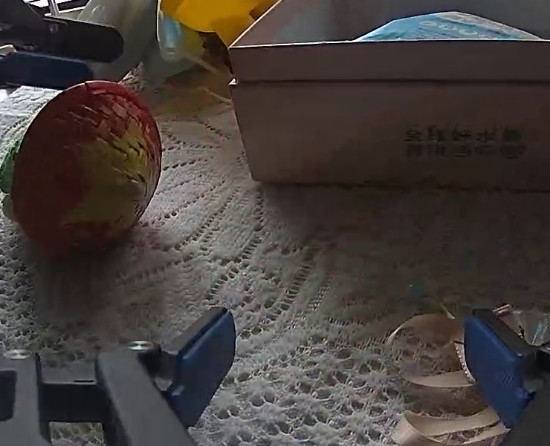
Estimate the camera's range to the beige ribbon at pixel 441,381. Use millimeters. A rough figure will do. I'd estimate 156 millimetres.
What is the Euclidean distance between the beige ribbon at pixel 441,381 and the spot at pixel 439,44? Use millimeters. A rough figure will do. Approximately 120 millimetres.
please estimate depth for the spot at pixel 372,372
Use millimeters. A rough figure will do. I'd say 166 millimetres.
What's the depth of the spot at pixel 360,321 in this frame? Use millimeters. A rough figure will do. The depth is 182 millimetres.
How far is the spot at pixel 270,195 from me, looking through this camera? Use millimeters. A rough figure will do. That's 249 millimetres.
How far back from the lens is the spot at pixel 297,314? Use millimeters. A rough figure will do. Around 191 millimetres.
Can you tell how far the spot at pixel 439,44 is from the camera? Use millimeters. A rough figure will do. About 190 millimetres.
